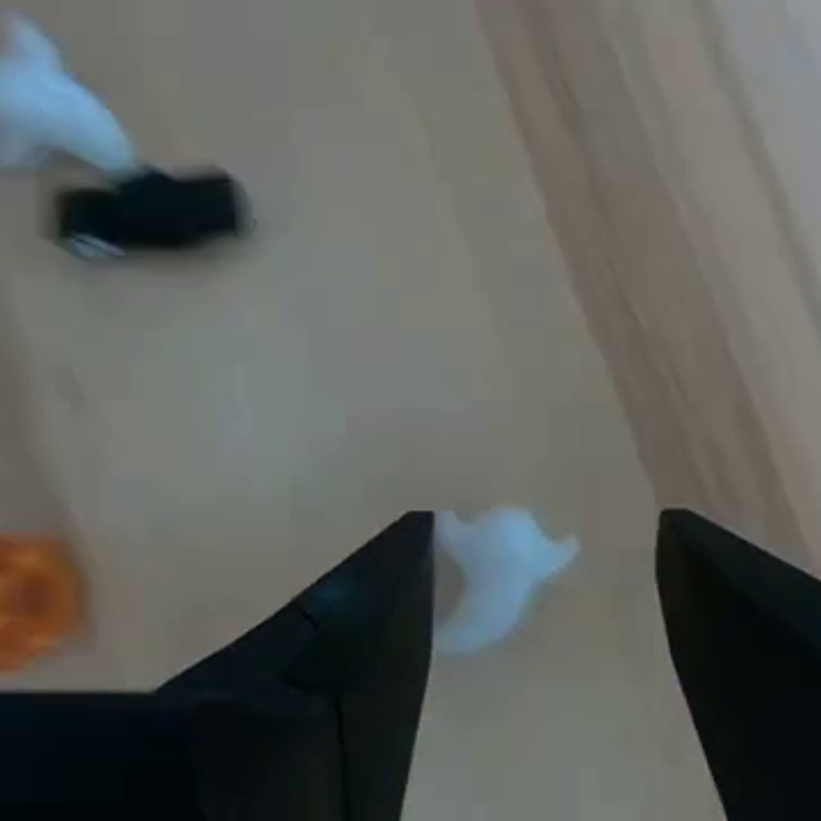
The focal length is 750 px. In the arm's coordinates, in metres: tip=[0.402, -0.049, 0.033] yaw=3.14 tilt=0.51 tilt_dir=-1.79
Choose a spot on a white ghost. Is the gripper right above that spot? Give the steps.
White ghost: at (502, 568)
Going straight down, the gripper lands at: (502, 533)
Error right in the image ≈ 0.001 m
Error up in the image ≈ -0.007 m
Image right, in the arm's axes = (cos(yaw), sin(yaw)) = (cos(3.14), sin(3.14)) = (-1.000, 0.002)
Image up, in the arm's axes = (-sin(yaw), cos(yaw)) = (-0.002, -1.000)
Move = error right × image right + error up × image up = 0.001 × (-1.000, 0.002) + (-0.007) × (-0.002, -1.000) = (-0.001, 0.007) m
Target = tip + move = (0.402, -0.049) + (-0.001, 0.007) = (0.401, -0.042) m
Length of the move = √((-0.001)² + 0.007²) = 0.007 m
Lined up (within 0.02 m)? 0.007 < 0.02, so yes
